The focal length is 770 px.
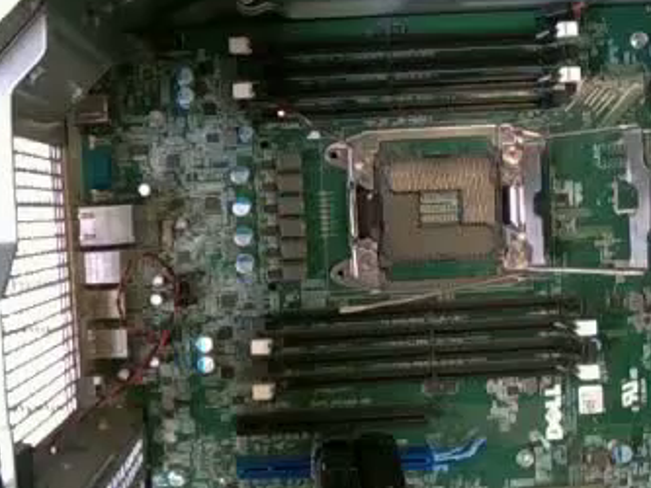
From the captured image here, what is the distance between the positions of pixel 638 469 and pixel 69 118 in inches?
12.07

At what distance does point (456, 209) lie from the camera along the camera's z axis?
36.0 centimetres

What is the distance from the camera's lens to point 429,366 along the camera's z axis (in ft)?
1.188

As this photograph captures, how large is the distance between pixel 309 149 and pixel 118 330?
12.0 centimetres

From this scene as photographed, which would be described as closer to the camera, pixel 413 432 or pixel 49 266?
pixel 49 266

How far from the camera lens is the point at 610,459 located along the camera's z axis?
367 mm

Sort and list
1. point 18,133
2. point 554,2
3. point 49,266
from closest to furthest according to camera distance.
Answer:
point 18,133, point 49,266, point 554,2

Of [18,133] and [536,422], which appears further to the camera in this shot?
[536,422]

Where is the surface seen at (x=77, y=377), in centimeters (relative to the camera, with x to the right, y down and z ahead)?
(-10.5, 5.7, 32.3)

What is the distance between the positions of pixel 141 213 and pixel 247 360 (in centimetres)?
8.4

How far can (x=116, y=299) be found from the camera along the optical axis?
0.343 m

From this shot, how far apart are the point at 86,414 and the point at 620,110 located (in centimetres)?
27.8

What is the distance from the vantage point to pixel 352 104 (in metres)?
0.356

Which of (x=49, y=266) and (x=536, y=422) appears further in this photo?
(x=536, y=422)

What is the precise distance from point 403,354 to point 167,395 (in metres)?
0.113

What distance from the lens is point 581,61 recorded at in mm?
358

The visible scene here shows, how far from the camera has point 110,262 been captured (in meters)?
0.331

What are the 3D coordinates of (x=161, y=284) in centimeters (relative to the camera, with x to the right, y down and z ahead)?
(-7.5, 1.8, 35.1)

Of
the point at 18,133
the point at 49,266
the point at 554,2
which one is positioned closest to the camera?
the point at 18,133

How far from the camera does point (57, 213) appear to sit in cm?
30.9

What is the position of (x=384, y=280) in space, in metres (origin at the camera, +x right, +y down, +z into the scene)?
(0.027, 0.017, 0.360)

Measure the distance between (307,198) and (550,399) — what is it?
0.148 m

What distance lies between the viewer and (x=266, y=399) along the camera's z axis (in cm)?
35.7
